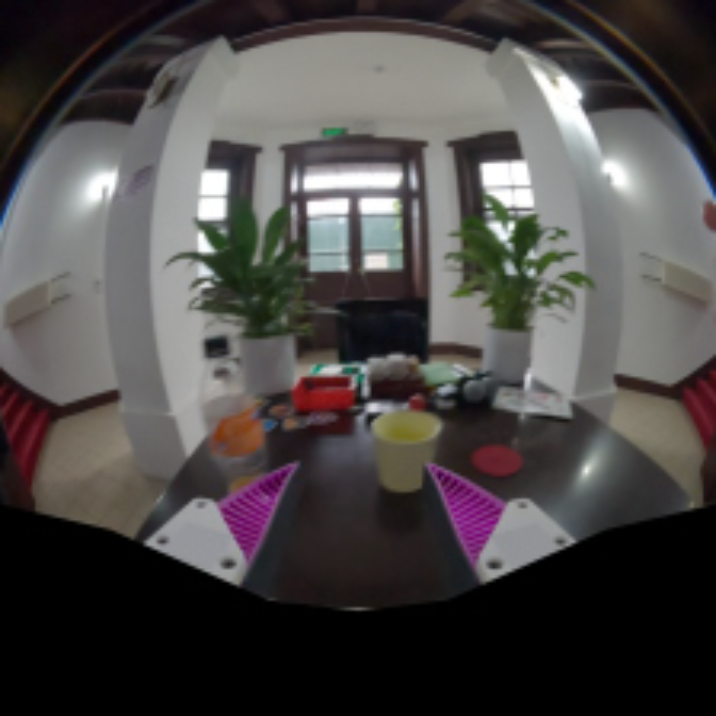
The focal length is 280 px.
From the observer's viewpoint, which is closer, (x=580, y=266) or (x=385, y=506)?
(x=385, y=506)

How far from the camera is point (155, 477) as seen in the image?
3.516 ft

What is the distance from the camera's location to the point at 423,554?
0.22m

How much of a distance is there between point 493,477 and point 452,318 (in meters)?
3.44

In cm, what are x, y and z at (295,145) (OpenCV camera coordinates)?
(-87.6, -288.2, 291.6)

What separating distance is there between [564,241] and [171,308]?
1.79 meters

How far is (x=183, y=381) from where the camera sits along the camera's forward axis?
3.495ft

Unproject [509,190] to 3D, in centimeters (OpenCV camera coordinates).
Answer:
(196.2, -217.4, 275.9)

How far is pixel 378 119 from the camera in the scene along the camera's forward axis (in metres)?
2.85

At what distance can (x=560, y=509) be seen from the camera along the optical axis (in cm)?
22.6

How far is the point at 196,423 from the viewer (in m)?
1.14

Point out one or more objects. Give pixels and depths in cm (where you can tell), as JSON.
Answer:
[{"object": "red disc", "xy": [500, 458], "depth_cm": 35.1}, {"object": "red box", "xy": [324, 397]}, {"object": "pale yellow cup", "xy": [404, 449], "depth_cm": 28.8}, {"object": "dark round table", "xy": [337, 544], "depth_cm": 23.8}, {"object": "dark bowl", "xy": [468, 391]}]

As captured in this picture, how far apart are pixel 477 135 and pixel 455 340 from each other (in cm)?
297.9

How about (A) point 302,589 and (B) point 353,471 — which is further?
(B) point 353,471

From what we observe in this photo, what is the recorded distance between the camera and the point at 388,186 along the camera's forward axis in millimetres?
3445

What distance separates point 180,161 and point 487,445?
58.89 inches

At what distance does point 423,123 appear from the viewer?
283.7 centimetres

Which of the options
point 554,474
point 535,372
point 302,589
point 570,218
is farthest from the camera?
point 535,372
